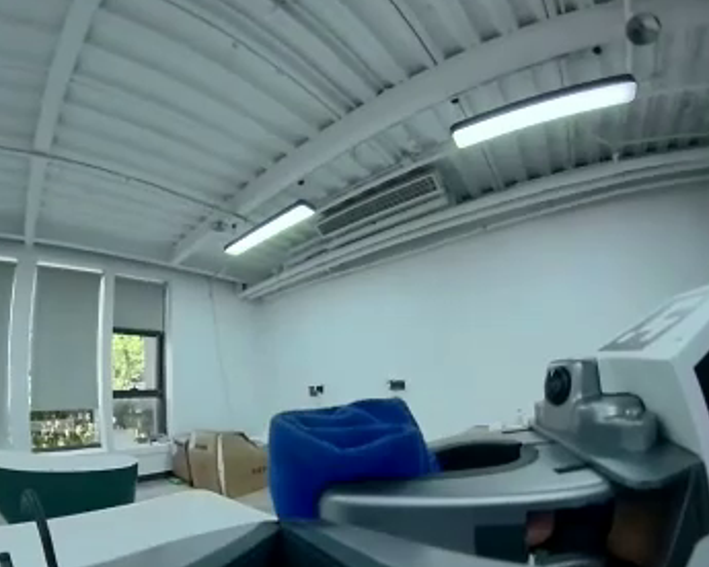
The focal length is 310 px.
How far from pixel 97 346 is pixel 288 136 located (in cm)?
307.8

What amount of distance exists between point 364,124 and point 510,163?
1.637 m

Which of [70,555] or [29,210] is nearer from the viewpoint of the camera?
[70,555]

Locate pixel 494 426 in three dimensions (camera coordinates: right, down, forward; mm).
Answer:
(1361, 1247, 2692)

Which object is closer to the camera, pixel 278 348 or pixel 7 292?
pixel 7 292

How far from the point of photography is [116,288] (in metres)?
3.188

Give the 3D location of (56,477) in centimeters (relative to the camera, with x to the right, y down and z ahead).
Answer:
(-183.8, 112.8, 111.2)

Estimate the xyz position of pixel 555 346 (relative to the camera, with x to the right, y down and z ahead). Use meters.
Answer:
(1.859, 0.474, 2.714)

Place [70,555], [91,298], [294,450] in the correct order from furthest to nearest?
[91,298] > [70,555] > [294,450]

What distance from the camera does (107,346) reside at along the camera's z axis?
9.457 feet

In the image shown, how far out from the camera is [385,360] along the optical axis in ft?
11.748

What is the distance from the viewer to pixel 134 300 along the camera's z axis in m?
3.359

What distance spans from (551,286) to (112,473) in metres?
3.995

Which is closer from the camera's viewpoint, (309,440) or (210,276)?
(309,440)

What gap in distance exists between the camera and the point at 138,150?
6.915 ft

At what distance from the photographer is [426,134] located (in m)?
2.590

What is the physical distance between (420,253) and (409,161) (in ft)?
3.978

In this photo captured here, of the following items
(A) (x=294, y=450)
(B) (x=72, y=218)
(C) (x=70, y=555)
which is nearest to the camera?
(A) (x=294, y=450)

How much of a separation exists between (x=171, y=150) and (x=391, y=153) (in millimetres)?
1790

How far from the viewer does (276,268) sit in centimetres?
455.1

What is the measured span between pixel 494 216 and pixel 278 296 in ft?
10.292

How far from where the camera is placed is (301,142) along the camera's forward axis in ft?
8.220

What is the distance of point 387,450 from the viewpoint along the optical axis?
109 mm
